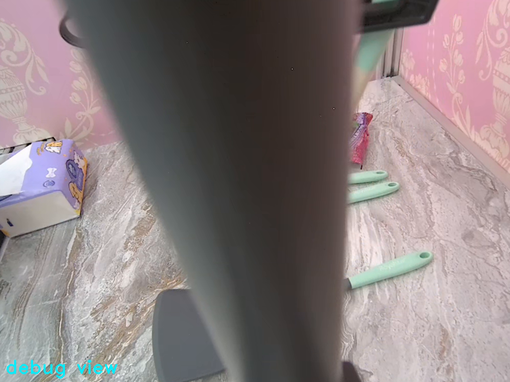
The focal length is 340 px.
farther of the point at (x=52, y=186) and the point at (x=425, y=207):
point at (x=52, y=186)
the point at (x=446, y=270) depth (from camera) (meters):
0.382
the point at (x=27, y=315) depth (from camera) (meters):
0.449
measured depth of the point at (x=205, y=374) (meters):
0.336
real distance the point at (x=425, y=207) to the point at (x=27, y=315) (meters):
0.518
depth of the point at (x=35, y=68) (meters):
0.657
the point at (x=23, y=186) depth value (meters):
0.522
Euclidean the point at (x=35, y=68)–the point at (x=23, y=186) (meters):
0.246
